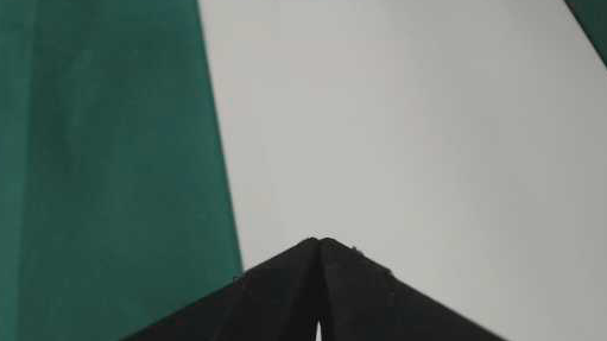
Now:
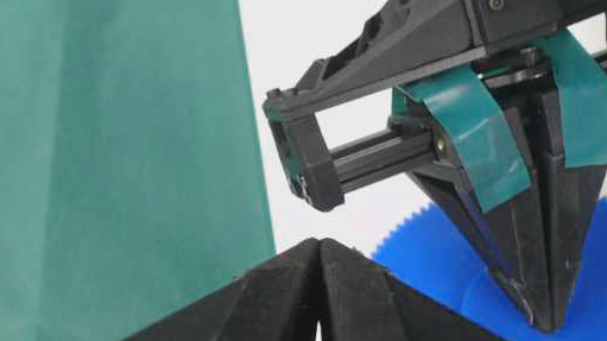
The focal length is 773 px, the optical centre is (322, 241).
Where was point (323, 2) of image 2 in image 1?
[287, 36]
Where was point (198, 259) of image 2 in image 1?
[172, 297]
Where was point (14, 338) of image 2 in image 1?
out of view
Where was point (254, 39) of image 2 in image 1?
[220, 75]
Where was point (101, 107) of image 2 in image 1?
[70, 145]
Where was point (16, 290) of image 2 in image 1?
out of view
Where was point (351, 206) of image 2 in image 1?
hidden
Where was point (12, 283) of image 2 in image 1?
out of view
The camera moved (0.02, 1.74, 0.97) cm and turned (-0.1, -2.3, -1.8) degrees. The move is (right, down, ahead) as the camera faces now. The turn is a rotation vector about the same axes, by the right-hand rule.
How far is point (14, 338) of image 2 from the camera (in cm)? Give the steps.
In image 1: out of view, so can't triangulate
Depth ≈ 38.7 cm
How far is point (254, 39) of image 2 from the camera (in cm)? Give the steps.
In image 1: (220, 75)
Lens distortion: small
Corrected for the turn = (220, 75) rotated by (0.1, 2.3, 1.8) degrees = (257, 72)
Shift in y = 72 − 39 = 33 px
Pixels from centre = 72 − 241 = -169 px
Depth = (focal length × move down − pixels from centre × move ahead) ÷ shift = (773 × 1.74 − (-169) × 0.97) ÷ 33 = (1345.02 − (-163.93)) ÷ 33 = 1508.95 ÷ 33 = 45.7 cm
